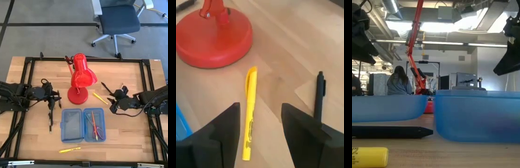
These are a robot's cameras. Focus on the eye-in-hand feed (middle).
Query: Relative to my fingertips, how far to the side is the yellow highlighter located at x=249, y=113 in inches? Tell me briefly.
Result: I'd say 0.3 inches left.
Query: State the lateral offset of the black pen located at x=319, y=93 with respect to the gripper tips. Use inches. Tell me briefly.
Result: Estimate: 3.7 inches right.
Query: distance camera the black pen located at x=319, y=93
Use inches. Tell me briefly.
Result: The depth is 8.9 inches.
Query: Distance from the jaw tips to the yellow highlighter located at x=249, y=113 along the approach axis in inches? Tell me briefly.
Result: 3.5 inches along the approach axis.
